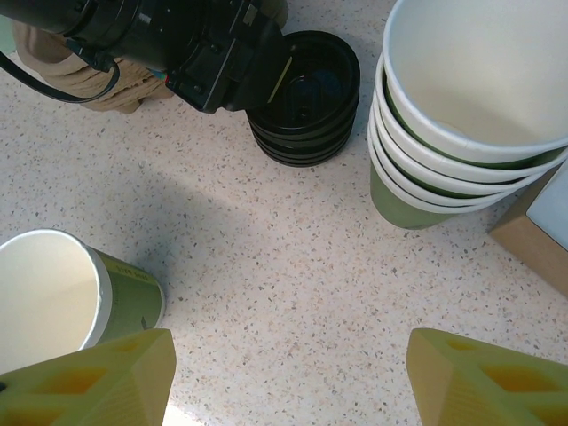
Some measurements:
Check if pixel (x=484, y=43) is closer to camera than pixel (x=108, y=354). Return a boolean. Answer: false
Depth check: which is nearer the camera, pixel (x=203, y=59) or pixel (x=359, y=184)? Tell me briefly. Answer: Pixel (x=203, y=59).
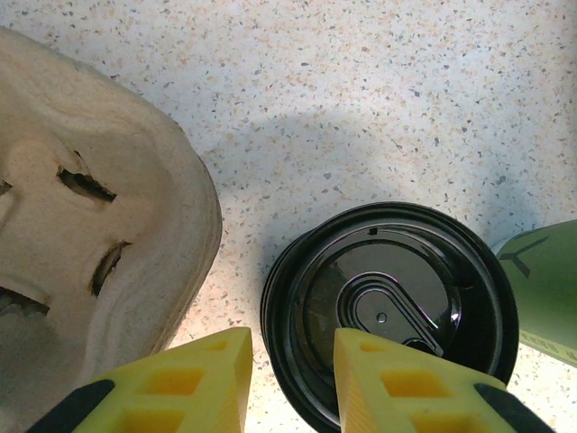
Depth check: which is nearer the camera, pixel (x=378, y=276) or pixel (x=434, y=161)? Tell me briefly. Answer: Pixel (x=378, y=276).
